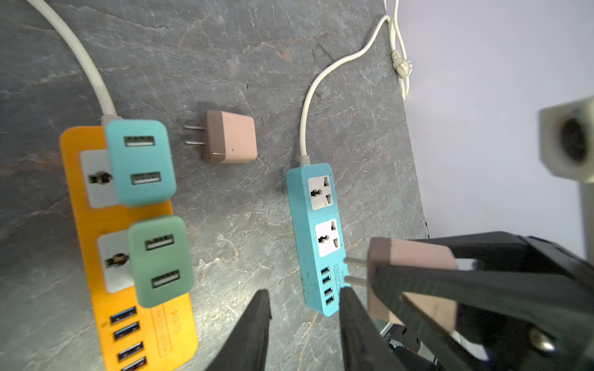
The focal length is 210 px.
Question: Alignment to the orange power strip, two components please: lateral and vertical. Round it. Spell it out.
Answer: Ten centimetres to the left, six centimetres down

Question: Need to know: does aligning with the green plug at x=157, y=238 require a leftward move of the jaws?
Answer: Yes

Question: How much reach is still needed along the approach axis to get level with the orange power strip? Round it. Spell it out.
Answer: Two centimetres

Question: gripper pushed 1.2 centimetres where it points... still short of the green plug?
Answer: Yes

